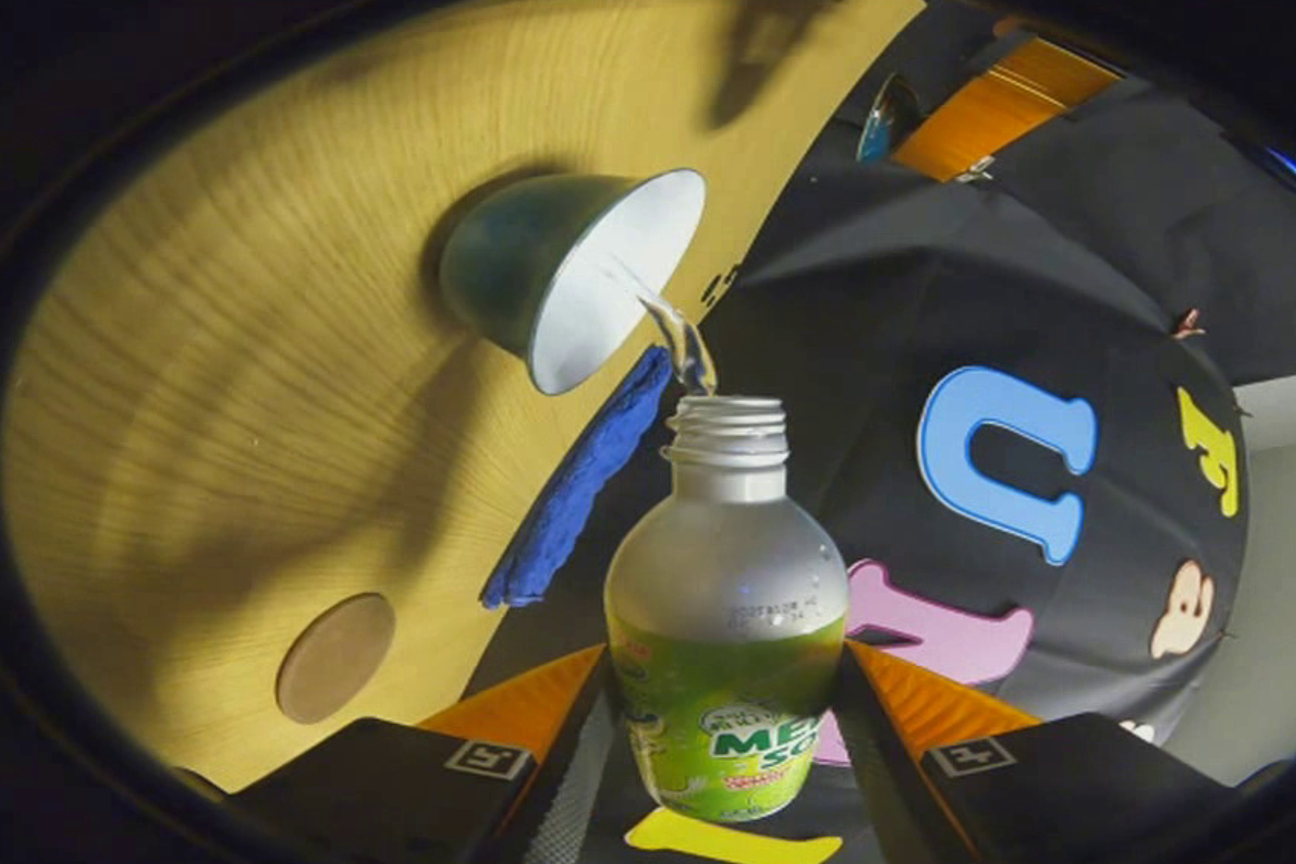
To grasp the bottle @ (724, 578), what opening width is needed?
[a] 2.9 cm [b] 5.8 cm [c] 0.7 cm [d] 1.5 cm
b
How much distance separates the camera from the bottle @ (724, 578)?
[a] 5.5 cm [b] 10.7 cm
b
